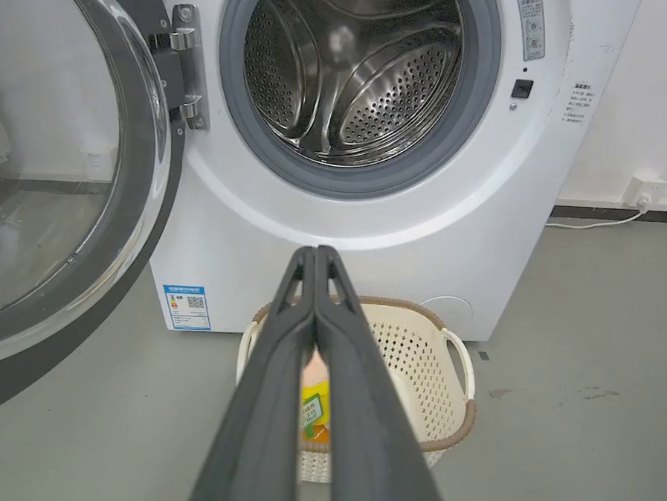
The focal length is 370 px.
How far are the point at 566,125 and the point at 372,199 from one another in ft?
0.877

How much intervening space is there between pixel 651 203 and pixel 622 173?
0.134 meters

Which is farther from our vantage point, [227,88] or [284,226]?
[284,226]

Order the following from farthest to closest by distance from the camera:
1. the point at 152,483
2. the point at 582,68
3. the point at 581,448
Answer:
1. the point at 581,448
2. the point at 152,483
3. the point at 582,68

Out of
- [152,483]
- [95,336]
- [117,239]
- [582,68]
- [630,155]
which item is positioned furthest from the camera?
[630,155]

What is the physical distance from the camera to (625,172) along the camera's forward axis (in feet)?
3.545

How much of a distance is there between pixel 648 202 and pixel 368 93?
96.3 centimetres

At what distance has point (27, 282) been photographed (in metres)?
0.306

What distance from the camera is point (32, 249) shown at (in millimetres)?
302

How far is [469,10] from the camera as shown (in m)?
0.394

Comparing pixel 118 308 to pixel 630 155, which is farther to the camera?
pixel 630 155

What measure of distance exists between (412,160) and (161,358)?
1.799ft

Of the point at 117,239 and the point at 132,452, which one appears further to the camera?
the point at 132,452

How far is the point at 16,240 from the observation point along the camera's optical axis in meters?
0.288

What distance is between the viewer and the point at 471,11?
394 mm

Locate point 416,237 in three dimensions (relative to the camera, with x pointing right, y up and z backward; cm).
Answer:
(12.3, 1.9, -55.0)

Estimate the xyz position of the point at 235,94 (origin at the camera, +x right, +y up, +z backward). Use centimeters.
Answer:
(-12.4, 19.4, -44.0)

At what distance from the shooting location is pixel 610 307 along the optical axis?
84.5cm

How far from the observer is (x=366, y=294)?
61.1cm

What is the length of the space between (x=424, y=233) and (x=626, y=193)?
985 mm

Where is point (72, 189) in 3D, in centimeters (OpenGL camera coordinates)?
(-23.6, 5.5, -31.4)

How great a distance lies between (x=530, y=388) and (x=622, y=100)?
2.745 feet

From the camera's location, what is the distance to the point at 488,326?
0.676m
